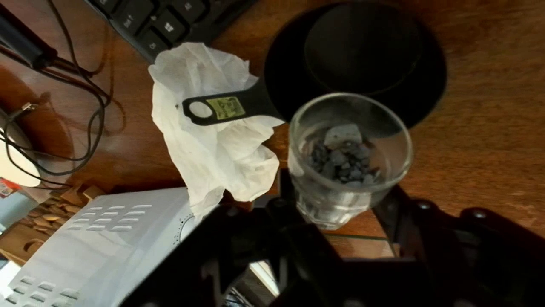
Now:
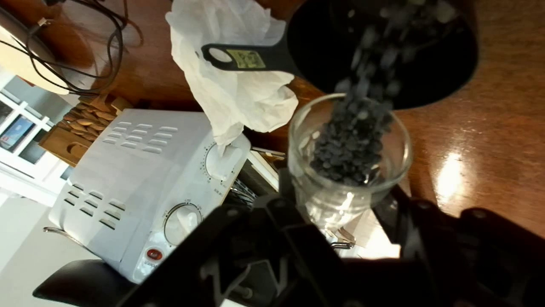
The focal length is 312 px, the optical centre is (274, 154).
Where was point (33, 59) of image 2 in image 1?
[8, 146]
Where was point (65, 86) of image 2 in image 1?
[37, 175]
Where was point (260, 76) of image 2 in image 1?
[239, 133]
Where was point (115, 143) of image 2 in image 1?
[80, 229]
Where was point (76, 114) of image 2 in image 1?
[43, 209]
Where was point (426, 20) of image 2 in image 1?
[392, 59]
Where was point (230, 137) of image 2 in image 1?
[208, 205]
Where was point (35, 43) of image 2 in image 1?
[13, 129]
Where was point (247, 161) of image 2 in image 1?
hidden
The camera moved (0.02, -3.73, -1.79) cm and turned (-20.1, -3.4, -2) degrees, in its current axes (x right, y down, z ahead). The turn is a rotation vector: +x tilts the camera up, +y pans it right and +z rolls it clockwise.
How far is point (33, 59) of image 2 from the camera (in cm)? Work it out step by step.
Match in image 1: (8, 146)
Lens distortion: small
Without the rotation = (8, 146) rotated by (20.1, 3.4, 2) degrees = (22, 24)
Shift in y = 24 - 59 = -35 px
Pixels from centre = 24 - 154 = -130 px
Depth = (focal length * move down - pixels from centre * move ahead) / shift = (312 * (-3.73) - (-130) * (-1.79)) / (-35) = (-1163.76 - 232.7) / (-35) = -1396.46 / (-35) = 39.9 cm
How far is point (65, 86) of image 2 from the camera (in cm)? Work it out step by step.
Match in image 1: (37, 175)
Lens distortion: small
Without the rotation = (37, 175) rotated by (20.1, 3.4, 2) degrees = (57, 56)
Shift in y = 56 - 86 = -30 px
Pixels from centre = 56 - 154 = -98 px
Depth = (focal length * move down - pixels from centre * move ahead) / shift = (312 * (-3.73) - (-98) * (-1.79)) / (-30) = (-1163.76 - 175.42) / (-30) = -1339.18 / (-30) = 44.6 cm
